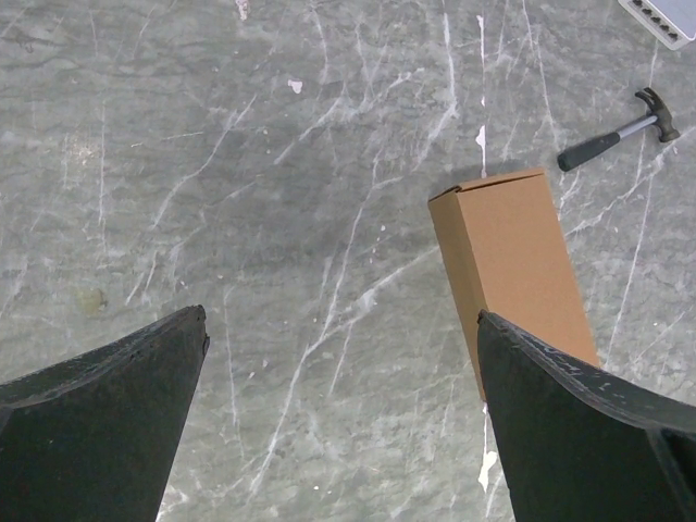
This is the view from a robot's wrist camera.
<question>Tell me how far into the scene point (534, 445) sits, measured from the camera. Answer in cm. Just the number.</question>
<answer>9.9</answer>
<question>Camera-to-point (367, 107) range? Answer in cm. Just the number.</question>
<answer>40.4</answer>
<question>Depth of point (159, 199) from the viewer? Answer in cm. Just the number.</question>
<answer>34.2</answer>
<question>How much extra depth does point (479, 393) have over point (65, 40)? Answer in cm. Just the number.</question>
<answer>6.9</answer>
<question>If I drew a straight line from point (306, 143) to point (479, 393), how long would it be? Answer in cm. Just the number.</question>
<answer>25.8</answer>
<question>Work out how far point (277, 326) is from the camera's viewpoint. Answer in cm. Just the number.</question>
<answer>35.8</answer>
<question>Measure the straight-line distance from point (367, 107) to point (65, 40). Answer in cm. Just the number.</question>
<answer>22.8</answer>
<question>If you measured straight from point (159, 199) to point (277, 326) with a ruler, what would you get? Answer in cm. Just the number.</question>
<answer>12.7</answer>
